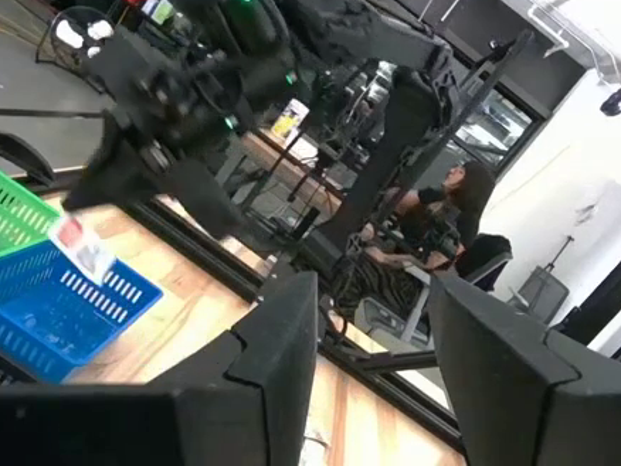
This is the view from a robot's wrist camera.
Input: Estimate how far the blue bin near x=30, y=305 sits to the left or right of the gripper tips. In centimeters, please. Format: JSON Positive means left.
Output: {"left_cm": 29.2}
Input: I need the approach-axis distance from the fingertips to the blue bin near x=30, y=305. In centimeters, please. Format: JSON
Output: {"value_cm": 27.0}
